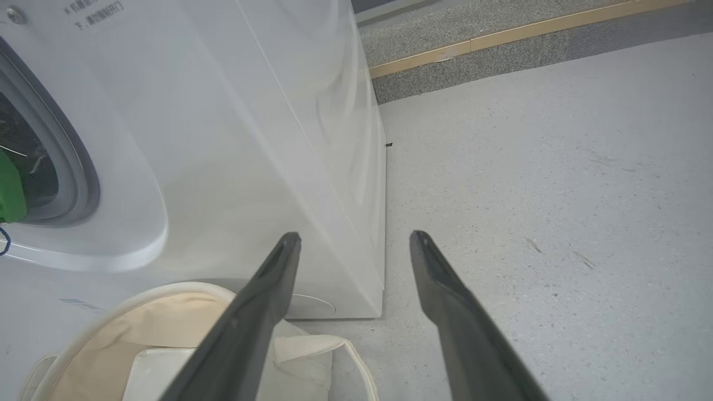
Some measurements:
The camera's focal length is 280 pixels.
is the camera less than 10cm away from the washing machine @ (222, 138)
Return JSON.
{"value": false}
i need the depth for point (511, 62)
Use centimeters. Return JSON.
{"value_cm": 77.5}
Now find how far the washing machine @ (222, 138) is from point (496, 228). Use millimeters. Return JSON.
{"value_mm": 498}
